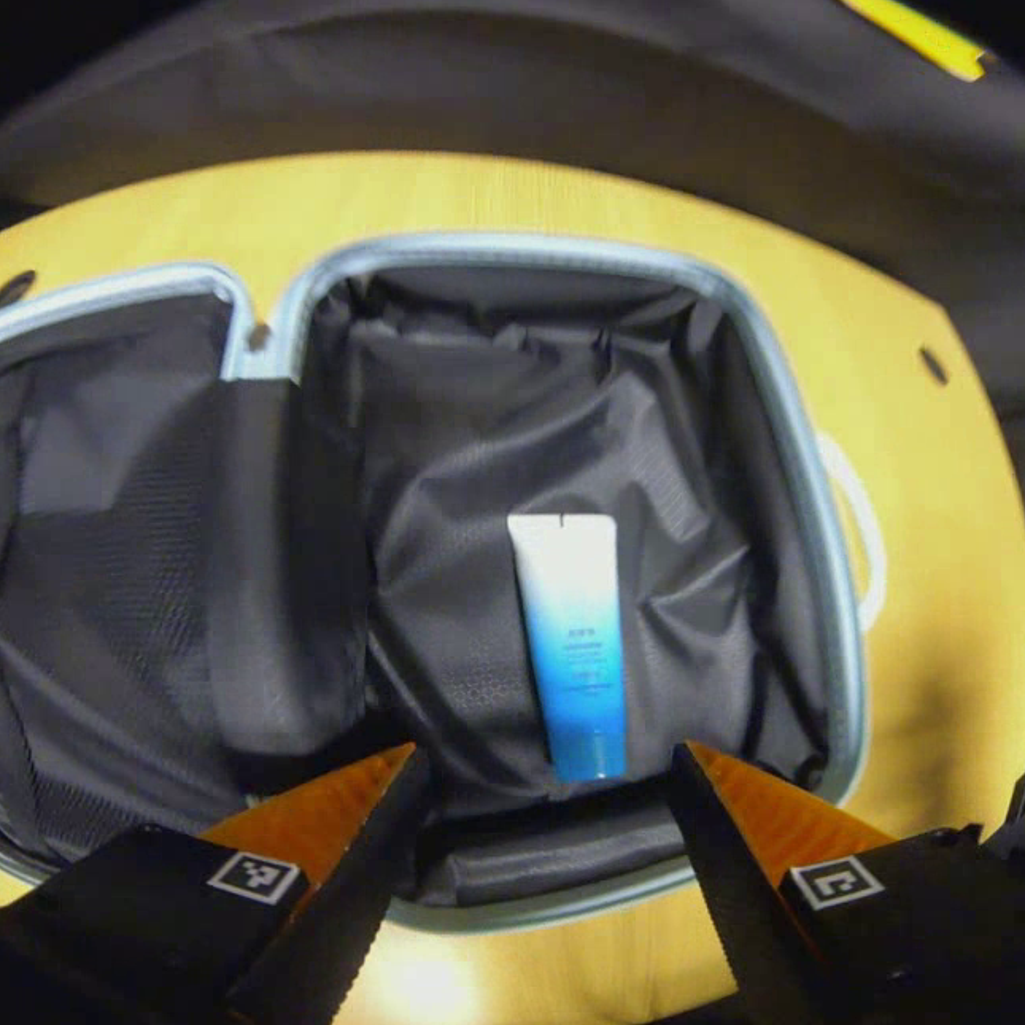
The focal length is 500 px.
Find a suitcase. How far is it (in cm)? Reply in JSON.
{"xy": [792, 433], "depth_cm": 19.5}
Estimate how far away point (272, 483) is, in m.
0.14
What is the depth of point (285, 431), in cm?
14.3
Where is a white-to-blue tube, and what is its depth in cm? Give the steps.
Position in the image: (571, 644)
Edges: (530, 650), (624, 645)
Span in the image = √((624 − 530)² + (650 − 645)²) = 94 px
True span ≈ 3.9 cm
Distance = focal length × true span / span in the image = 500 × 3.9 / 94 = 20.7 cm
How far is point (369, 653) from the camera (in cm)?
18.3
